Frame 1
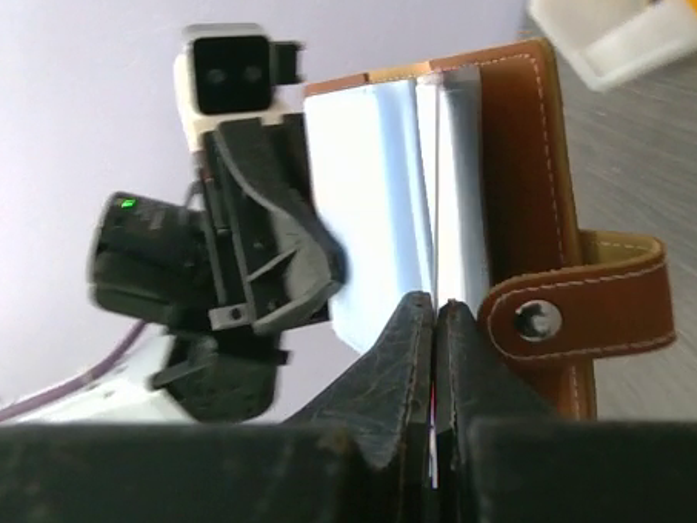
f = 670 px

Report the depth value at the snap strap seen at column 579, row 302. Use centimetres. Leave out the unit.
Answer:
12.9
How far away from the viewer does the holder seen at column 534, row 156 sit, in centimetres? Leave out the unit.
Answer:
15.5
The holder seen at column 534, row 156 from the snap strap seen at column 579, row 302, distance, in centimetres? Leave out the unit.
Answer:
4.3
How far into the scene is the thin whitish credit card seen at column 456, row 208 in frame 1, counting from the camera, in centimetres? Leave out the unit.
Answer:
16.0
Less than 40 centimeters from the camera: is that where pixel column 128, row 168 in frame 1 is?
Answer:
no
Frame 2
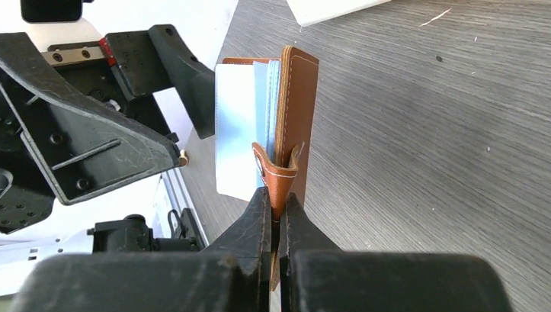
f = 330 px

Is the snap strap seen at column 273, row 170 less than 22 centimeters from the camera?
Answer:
yes
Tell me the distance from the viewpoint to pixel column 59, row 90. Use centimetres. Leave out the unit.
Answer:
17.9
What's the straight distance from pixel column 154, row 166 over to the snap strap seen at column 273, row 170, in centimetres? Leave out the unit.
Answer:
8.6
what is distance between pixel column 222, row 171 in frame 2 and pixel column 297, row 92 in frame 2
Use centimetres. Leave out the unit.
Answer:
6.9
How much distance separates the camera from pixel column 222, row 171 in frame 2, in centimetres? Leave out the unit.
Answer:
17.7
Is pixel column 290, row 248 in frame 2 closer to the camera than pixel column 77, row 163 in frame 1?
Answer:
yes
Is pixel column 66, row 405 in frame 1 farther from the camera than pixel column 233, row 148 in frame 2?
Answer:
yes
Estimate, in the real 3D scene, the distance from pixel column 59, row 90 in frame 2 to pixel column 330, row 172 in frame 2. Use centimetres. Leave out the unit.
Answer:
22.3
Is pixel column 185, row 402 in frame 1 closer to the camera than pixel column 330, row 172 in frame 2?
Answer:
no
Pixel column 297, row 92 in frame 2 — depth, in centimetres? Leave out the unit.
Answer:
12.9
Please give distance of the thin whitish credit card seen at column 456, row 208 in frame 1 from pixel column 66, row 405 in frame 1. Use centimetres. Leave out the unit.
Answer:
38.5
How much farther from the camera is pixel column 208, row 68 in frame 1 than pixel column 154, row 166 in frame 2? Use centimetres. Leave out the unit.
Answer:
16.5
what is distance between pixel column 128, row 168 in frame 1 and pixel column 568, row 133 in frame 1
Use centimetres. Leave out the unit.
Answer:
48.9
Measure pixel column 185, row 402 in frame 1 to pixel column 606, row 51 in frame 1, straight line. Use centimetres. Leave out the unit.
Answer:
33.0
